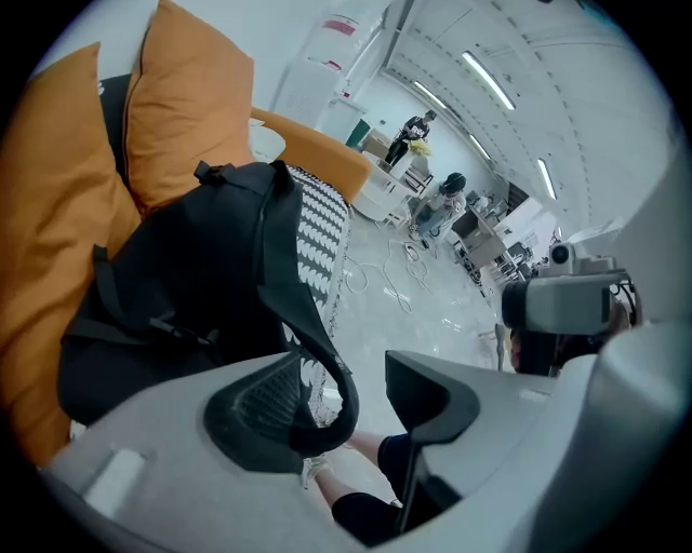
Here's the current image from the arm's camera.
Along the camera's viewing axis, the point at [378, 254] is 128.4 cm out.
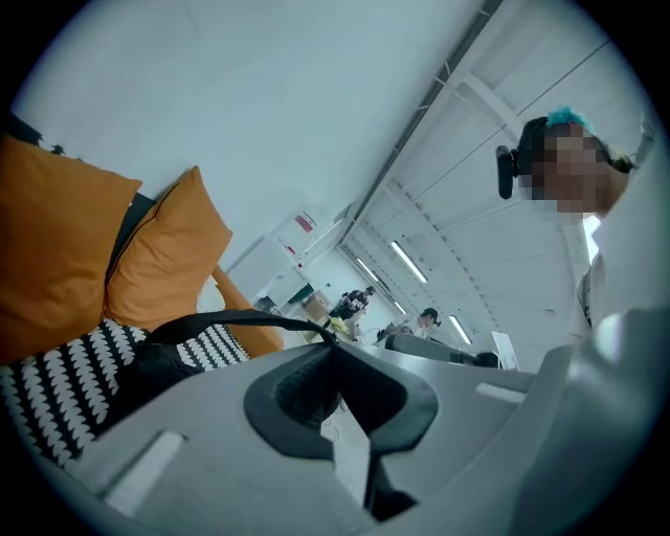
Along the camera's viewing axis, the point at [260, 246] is 122.9 cm out.
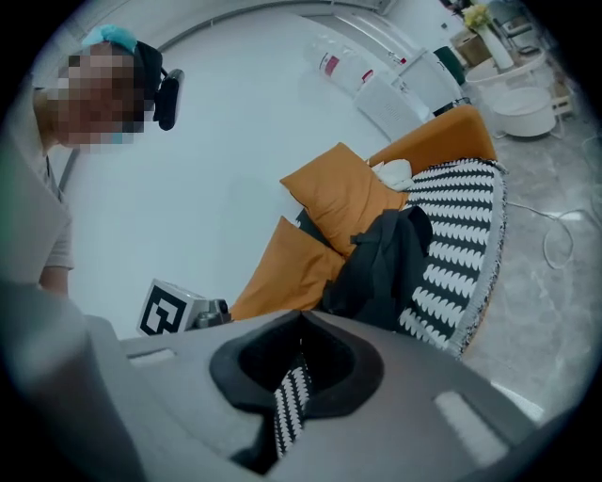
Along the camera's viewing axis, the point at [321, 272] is 54.5 cm out.
